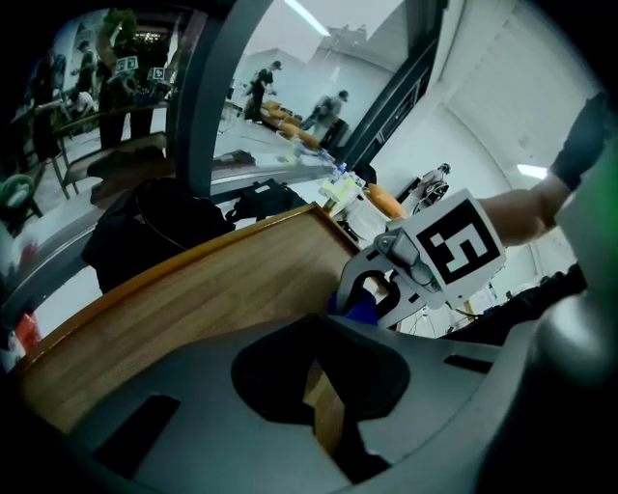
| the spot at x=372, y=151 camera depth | 1.978 m. |
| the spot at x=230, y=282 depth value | 0.149 m. |
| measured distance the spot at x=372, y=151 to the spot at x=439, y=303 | 2.539 m. |
